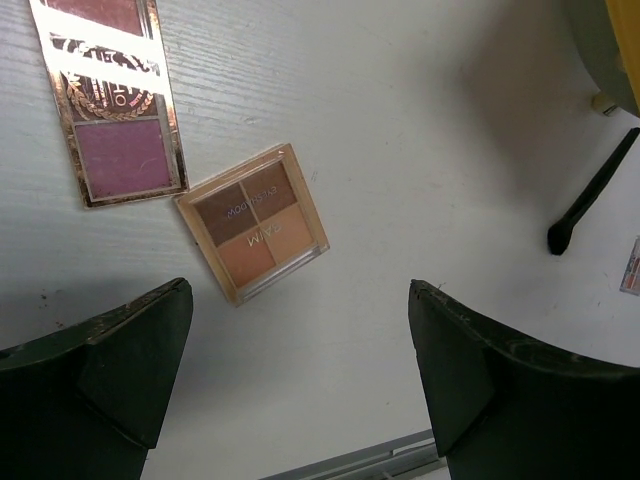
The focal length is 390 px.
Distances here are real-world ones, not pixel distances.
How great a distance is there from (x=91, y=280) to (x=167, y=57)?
10.9cm

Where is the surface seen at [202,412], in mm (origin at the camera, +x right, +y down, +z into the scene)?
(-64, 98, 227)

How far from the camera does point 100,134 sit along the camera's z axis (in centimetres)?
17.1

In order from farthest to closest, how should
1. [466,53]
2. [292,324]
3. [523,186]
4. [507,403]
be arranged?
[523,186] > [466,53] > [292,324] > [507,403]

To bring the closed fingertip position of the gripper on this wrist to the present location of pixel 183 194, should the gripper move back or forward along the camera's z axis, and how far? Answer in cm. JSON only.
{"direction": "forward", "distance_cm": 4.5}

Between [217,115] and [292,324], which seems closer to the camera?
[217,115]

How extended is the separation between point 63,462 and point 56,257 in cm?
12.1

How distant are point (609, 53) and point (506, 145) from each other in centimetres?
9.7

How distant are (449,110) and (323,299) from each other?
0.521 ft

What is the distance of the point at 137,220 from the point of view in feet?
0.61

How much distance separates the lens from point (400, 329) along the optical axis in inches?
11.69

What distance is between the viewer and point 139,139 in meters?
0.18

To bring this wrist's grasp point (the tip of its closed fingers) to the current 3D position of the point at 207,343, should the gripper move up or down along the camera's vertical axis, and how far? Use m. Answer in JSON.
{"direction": "down", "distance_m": 0.039}

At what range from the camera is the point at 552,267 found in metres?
0.39

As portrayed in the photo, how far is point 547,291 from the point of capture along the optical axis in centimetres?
39.6

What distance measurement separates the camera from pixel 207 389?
225 mm

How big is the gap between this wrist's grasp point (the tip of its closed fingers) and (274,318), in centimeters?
9.5

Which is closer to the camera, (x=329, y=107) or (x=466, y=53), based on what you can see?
(x=329, y=107)

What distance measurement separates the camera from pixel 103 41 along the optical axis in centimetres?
16.4

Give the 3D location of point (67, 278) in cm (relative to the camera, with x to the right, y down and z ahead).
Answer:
(-11.1, 1.6, 17.7)

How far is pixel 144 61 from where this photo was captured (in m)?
0.17

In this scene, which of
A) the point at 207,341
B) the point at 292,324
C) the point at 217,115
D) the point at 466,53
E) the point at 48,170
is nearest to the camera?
the point at 48,170

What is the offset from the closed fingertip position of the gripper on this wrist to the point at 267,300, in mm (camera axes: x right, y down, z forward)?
(-21, 17, 84)

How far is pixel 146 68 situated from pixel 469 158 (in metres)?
0.23

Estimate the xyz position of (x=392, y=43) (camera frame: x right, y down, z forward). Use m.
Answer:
(0.049, -0.123, 0.239)

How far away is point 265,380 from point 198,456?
0.06 metres

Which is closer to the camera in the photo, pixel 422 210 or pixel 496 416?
pixel 496 416
